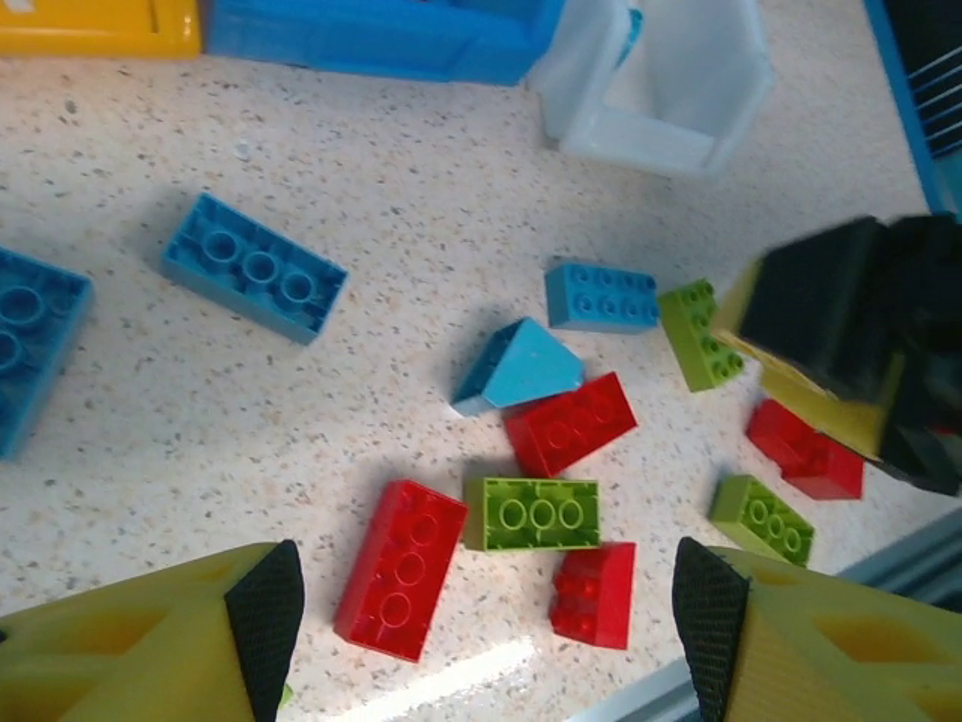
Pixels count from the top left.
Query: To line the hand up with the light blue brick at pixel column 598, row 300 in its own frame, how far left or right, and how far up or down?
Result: Move the gripper 5.8 centimeters right and 4.1 centimeters down.
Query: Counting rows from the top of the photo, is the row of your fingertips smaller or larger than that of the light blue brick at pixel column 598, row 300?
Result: The row number is larger for the fingertips.
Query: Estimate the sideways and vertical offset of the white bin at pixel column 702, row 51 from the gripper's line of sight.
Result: About 13.2 centimeters right and 8.0 centimeters up.
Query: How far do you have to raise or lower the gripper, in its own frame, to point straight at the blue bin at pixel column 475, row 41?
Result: The TCP, moving up or down in the gripper's frame to center on the blue bin at pixel column 475, row 41, needs to go 8.2 centimeters up.
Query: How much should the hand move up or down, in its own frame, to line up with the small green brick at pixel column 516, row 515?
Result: It's 10.9 centimeters down.
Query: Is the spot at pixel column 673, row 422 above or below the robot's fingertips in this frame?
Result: In the frame, the spot at pixel column 673, row 422 is above the robot's fingertips.
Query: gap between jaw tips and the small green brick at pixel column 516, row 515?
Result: Distance is 17.5 centimeters.
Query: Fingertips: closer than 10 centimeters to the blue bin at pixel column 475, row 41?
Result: no
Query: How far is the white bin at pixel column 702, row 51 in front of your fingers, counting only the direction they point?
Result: The white bin at pixel column 702, row 51 is 34.8 centimeters ahead.
